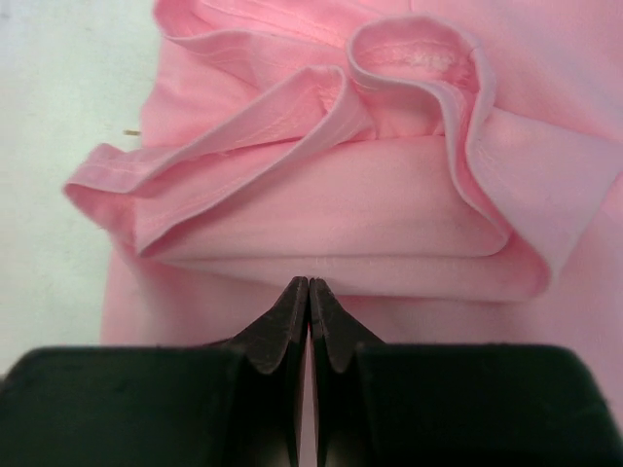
Question: What's the z-distance of point x=245, y=91 from the camera in m? Digits only.
Answer: 0.189

Question: What's the z-distance of point x=593, y=34 from the camera in m? Digits only.
Answer: 0.159

Question: What's the z-distance of point x=112, y=314 from the camera in m? Digits only.
Answer: 0.214

